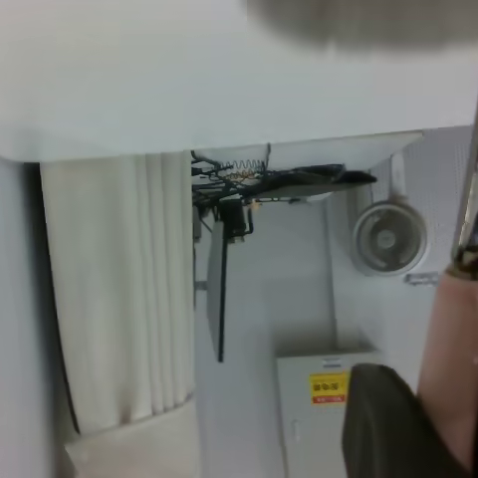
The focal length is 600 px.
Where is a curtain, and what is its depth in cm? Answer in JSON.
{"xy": [123, 298], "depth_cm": 70.9}
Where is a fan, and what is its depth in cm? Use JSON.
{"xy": [389, 237], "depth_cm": 258.2}
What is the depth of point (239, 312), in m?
3.038
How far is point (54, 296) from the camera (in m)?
0.766
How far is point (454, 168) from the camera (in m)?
2.607
